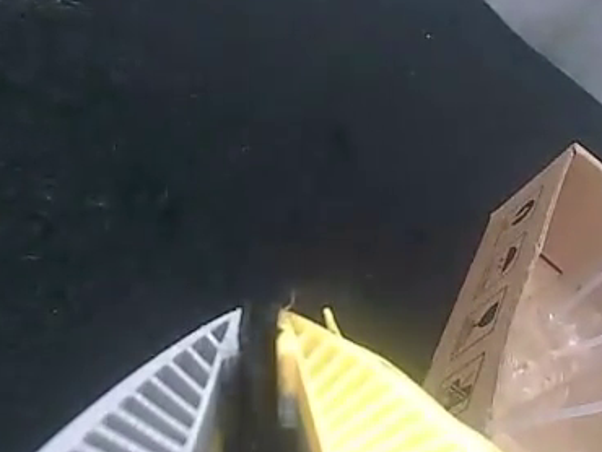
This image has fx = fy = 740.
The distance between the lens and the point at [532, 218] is twenty-seven centimetres.
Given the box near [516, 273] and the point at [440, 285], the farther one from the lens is the point at [440, 285].
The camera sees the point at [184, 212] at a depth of twenty-four centimetres.
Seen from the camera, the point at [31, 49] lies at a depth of twenty-five centimetres.
